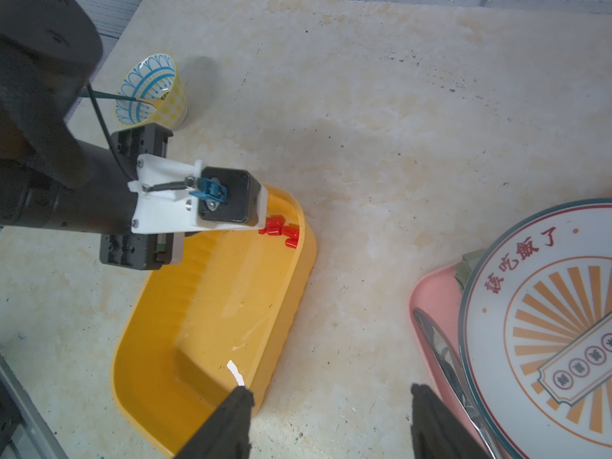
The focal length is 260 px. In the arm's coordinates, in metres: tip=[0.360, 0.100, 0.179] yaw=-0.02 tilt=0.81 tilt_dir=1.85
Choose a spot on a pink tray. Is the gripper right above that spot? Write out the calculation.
Pink tray: at (432, 285)
Going straight down, the gripper lands at: (385, 351)
Offset right in the picture ≈ 0.047 m
Offset up in the picture ≈ 0.057 m
Picture right, in the arm's axes = (cos(yaw), sin(yaw)) = (cos(-0.02), sin(-0.02)) = (1.000, -0.020)
Picture up, in the arm's axes = (-sin(yaw), cos(yaw)) = (0.020, 1.000)
Move = offset right × picture right + offset up × picture up = 0.047 × (1.000, -0.020) + 0.057 × (0.020, 1.000) = (0.048, 0.056) m
Target = tip + move = (0.360, 0.100) + (0.048, 0.056) = (0.408, 0.156) m
Length of the move = √(0.048² + 0.056²) = 0.074 m
Lined up (within 0.02 m)? 0.074 ≥ 0.02, so no
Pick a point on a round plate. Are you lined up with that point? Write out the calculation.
Round plate: at (566, 238)
Going straight down, the gripper lands at: (385, 351)
Offset right in the picture ≈ 0.150 m
Offset up in the picture ≈ 0.084 m
Picture right, in the arm's axes = (cos(yaw), sin(yaw)) = (cos(-0.02), sin(-0.02)) = (1.000, -0.020)
Picture up, in the arm's axes = (-sin(yaw), cos(yaw)) = (0.020, 1.000)
Move = offset right × picture right + offset up × picture up = 0.150 × (1.000, -0.020) + 0.084 × (0.020, 1.000) = (0.152, 0.081) m
Target = tip + move = (0.360, 0.100) + (0.152, 0.081) = (0.512, 0.181) m
Length of the move = √(0.152² + 0.081²) = 0.172 m
Lined up (within 0.02 m)? 0.172 ≥ 0.02, so no
